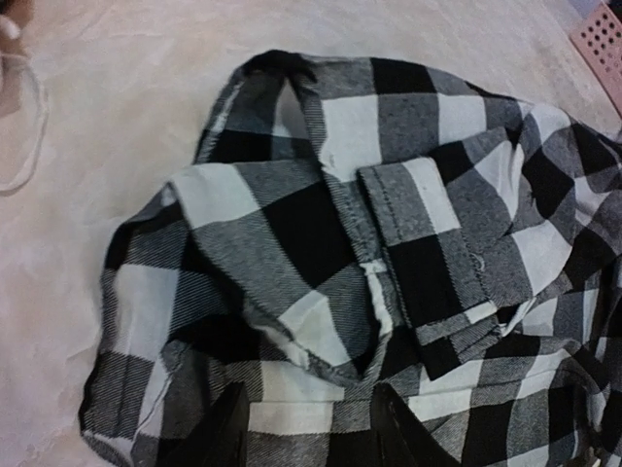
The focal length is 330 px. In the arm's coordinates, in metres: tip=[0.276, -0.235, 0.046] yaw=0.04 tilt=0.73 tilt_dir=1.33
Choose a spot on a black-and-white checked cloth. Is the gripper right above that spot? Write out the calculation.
Black-and-white checked cloth: at (422, 242)
Where the gripper would land: (285, 376)
Offset right in the image ≈ 0.059 m
Offset up in the image ≈ 0.058 m
Image right, in the arm's axes = (cos(yaw), sin(yaw)) = (cos(0.04), sin(0.04)) = (0.999, 0.040)
Image up, in the arm's axes = (-sin(yaw), cos(yaw)) = (-0.040, 0.999)
Move = offset right × image right + offset up × image up = 0.059 × (0.999, 0.040) + 0.058 × (-0.040, 0.999) = (0.057, 0.060) m
Goal = tip + move = (0.276, -0.235) + (0.057, 0.060) = (0.333, -0.175) m
Distance to move = √(0.057² + 0.060²) = 0.083 m
Lined up (within 0.02 m)? 0.083 ≥ 0.02, so no
